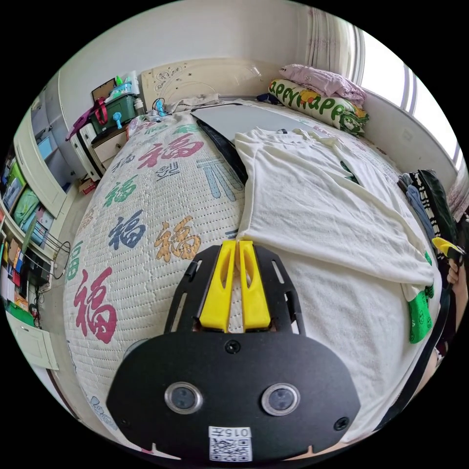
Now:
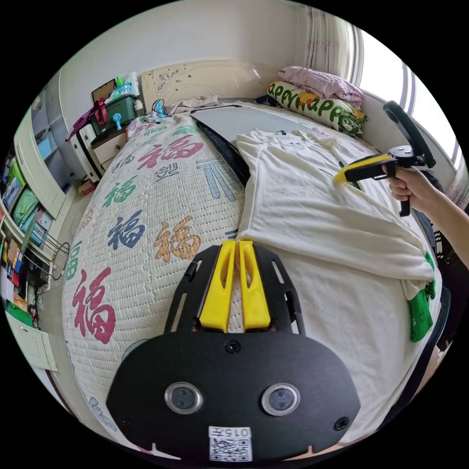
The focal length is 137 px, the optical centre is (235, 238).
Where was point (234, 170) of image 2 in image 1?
[234, 169]
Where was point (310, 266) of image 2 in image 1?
[310, 267]
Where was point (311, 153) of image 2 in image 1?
[312, 152]
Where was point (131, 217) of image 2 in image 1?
[132, 217]
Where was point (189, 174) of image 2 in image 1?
[190, 173]
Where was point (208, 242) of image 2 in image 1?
[209, 242]
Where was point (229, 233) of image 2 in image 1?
[229, 233]
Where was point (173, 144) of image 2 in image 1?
[173, 143]
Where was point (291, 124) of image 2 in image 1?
[292, 122]
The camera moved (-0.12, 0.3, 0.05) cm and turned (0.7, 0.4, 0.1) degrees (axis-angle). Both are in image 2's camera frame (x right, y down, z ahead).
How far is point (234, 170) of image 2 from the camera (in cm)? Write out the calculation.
Match in image 1: (234, 169)
Lens distortion: too large to triangulate
Depth ≈ 28.0 cm
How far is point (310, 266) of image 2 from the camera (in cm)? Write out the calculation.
Match in image 1: (310, 267)
Lens distortion: too large to triangulate
Depth ≈ 16.3 cm
